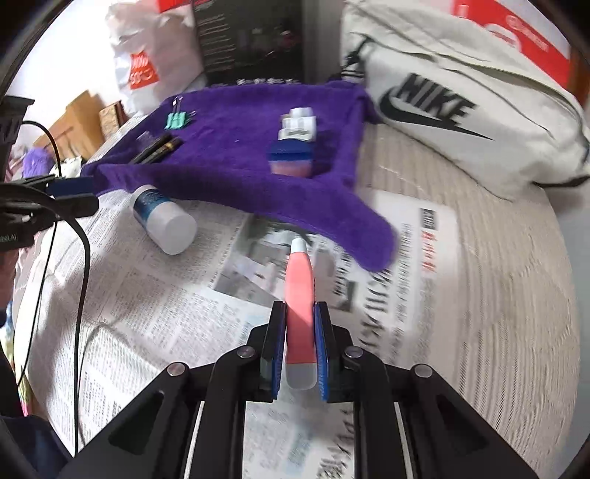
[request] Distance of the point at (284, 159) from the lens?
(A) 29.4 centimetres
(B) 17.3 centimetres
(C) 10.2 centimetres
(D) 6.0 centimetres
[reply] B
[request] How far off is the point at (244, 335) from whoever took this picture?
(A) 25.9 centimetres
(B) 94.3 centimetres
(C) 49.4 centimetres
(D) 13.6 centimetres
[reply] D
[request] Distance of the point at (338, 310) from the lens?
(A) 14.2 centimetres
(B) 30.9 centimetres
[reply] A
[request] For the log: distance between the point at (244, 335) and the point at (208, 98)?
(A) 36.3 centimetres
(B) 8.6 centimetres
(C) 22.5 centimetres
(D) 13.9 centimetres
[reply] A
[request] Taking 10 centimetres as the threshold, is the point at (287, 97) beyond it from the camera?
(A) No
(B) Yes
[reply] B
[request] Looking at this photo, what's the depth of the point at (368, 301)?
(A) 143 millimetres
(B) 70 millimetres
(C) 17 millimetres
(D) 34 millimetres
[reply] A
